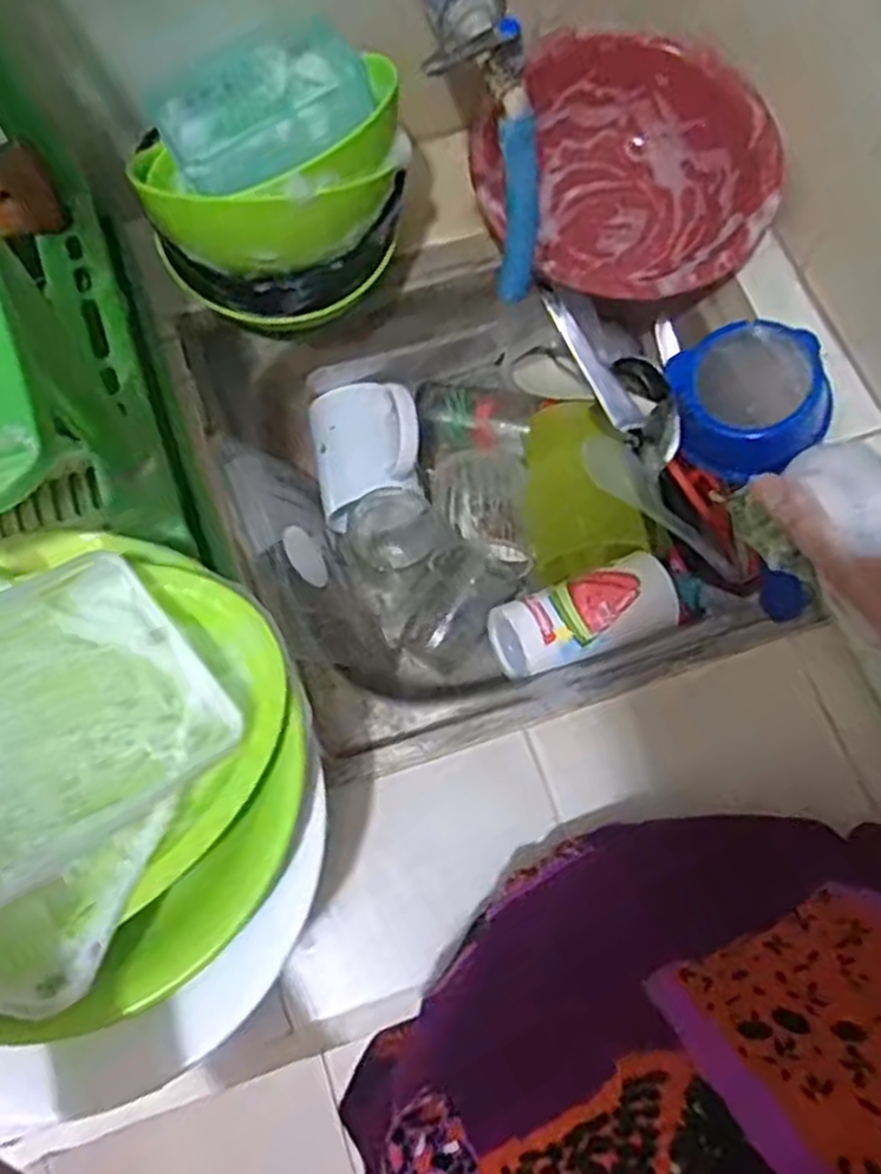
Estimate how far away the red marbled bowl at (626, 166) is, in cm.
66.4
